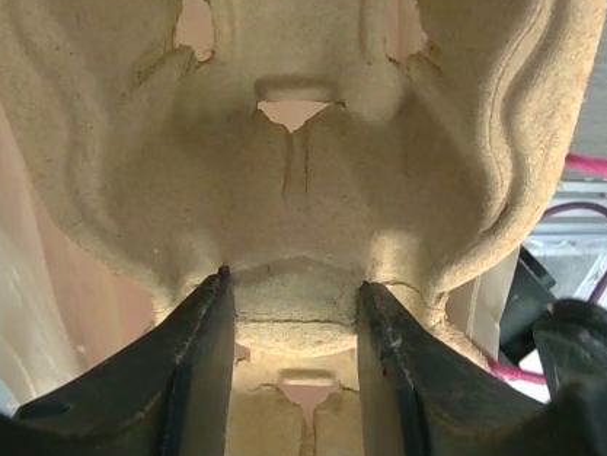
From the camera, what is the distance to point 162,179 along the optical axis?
0.479 ft

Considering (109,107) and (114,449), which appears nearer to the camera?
(114,449)

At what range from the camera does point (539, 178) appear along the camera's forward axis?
0.126 metres

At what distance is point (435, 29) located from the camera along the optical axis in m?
0.128

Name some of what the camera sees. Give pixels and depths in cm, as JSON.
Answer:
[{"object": "pulp carrier", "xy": [297, 85], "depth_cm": 15.3}]

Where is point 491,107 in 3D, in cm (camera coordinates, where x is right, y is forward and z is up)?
(3.6, 12.1, 2.3)

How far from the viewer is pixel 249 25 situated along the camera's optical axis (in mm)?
144

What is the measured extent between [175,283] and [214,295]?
0.68 inches

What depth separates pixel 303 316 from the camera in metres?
0.152

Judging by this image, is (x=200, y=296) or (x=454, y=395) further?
(x=200, y=296)

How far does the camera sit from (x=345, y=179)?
0.495 ft

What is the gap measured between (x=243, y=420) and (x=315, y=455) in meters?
0.022

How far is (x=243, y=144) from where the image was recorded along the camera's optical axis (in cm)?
15.7

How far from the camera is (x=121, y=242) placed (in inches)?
5.41

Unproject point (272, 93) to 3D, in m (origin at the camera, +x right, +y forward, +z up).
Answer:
(-0.008, 0.155, 0.033)

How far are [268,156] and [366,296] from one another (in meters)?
0.045

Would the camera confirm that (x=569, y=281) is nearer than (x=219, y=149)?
No

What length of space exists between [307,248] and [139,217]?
3.9 centimetres
